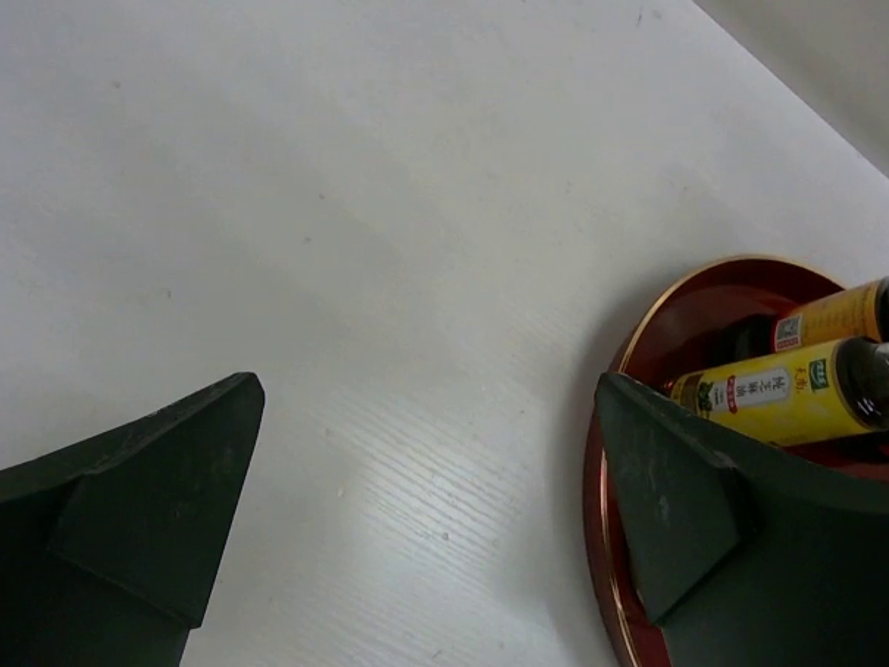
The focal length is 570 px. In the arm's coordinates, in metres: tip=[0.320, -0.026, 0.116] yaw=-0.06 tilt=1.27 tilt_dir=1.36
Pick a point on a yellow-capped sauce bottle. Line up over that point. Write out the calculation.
Yellow-capped sauce bottle: at (845, 387)
Going straight down, the gripper lands at: (329, 442)
Gap right in the image ≈ 0.165 m
Gap up in the image ≈ 0.014 m
Image right, in the arm's axes = (cos(yaw), sin(yaw)) = (cos(-0.06), sin(-0.06)) = (0.998, -0.060)
Image up, in the arm's axes = (-sin(yaw), cos(yaw)) = (0.060, 0.998)
Move = gap right · image right + gap up · image up = 0.165 · (0.998, -0.060) + 0.014 · (0.060, 0.998) = (0.166, 0.004) m
New position = tip + move = (0.320, -0.026) + (0.166, 0.004) = (0.486, -0.022) m
Length of the move = √(0.166² + 0.004²) = 0.166 m
Lined up to begin with (within 0.02 m)? 0.166 ≥ 0.02, so no
